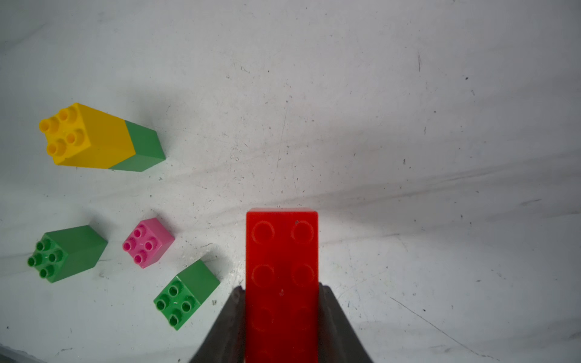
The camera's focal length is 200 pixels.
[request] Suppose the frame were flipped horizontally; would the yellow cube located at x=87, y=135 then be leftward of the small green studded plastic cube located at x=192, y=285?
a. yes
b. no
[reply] b.
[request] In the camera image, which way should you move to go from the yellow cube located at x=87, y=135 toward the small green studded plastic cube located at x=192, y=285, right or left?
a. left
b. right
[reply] b.
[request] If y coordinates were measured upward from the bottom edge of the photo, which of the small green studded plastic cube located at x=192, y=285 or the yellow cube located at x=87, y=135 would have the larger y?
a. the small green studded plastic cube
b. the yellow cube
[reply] b.
